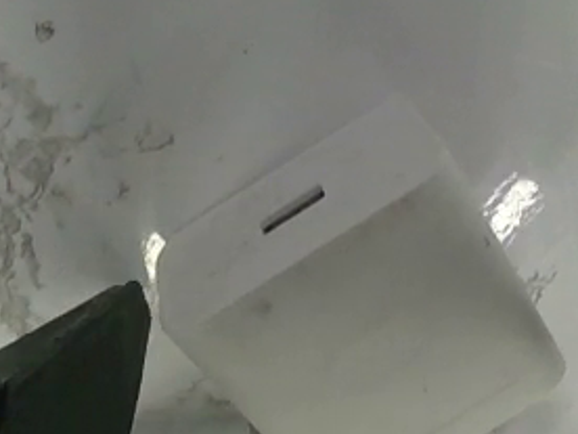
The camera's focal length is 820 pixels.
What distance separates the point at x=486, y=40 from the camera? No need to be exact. About 15 centimetres
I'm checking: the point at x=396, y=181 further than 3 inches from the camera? Yes
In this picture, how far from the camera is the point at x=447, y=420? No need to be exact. About 15 centimetres
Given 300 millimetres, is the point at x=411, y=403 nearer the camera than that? Yes
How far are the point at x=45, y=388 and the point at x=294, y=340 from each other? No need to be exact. About 4 centimetres
